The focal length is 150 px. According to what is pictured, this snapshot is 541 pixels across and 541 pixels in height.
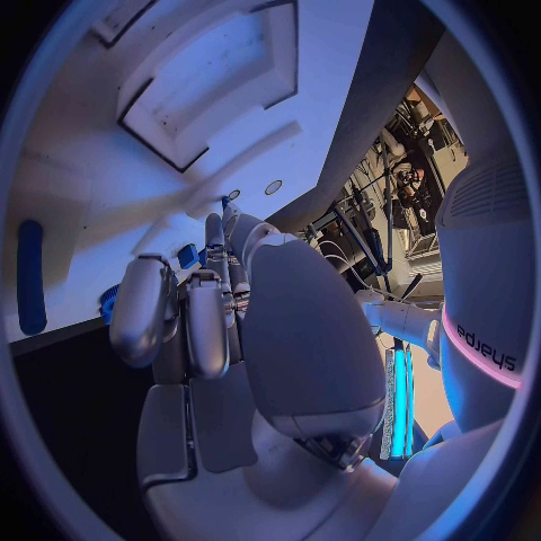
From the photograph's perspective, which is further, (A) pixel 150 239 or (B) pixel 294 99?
(A) pixel 150 239

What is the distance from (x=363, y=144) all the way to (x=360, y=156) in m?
0.040

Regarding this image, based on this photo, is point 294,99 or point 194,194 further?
point 194,194

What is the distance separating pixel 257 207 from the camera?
19.7 centimetres

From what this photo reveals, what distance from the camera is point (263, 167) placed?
4.85 inches

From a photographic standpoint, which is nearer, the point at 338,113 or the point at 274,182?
the point at 338,113

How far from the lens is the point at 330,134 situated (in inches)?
5.23

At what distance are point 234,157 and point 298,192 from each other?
161 mm

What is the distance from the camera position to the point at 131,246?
10.6 cm

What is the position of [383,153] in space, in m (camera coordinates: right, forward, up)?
(0.513, 0.476, 0.408)

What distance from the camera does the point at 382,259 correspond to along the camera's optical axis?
0.601 metres

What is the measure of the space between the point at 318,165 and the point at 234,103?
0.557 feet

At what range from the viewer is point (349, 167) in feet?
0.858

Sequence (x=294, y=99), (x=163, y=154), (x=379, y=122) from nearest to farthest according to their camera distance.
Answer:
(x=163, y=154), (x=294, y=99), (x=379, y=122)

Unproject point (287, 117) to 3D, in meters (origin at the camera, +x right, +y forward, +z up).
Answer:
(0.015, 0.089, 0.088)

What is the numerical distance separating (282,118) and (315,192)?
0.228 meters

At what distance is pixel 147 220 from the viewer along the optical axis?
96mm

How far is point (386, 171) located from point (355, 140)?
0.536 m

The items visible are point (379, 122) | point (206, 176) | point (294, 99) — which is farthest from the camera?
point (379, 122)

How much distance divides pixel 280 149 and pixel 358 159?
9.36 inches

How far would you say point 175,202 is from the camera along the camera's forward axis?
0.103 meters

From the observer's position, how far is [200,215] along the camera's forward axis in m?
0.137

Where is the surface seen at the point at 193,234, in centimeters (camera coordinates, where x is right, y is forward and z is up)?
(-8.3, 15.8, 3.1)
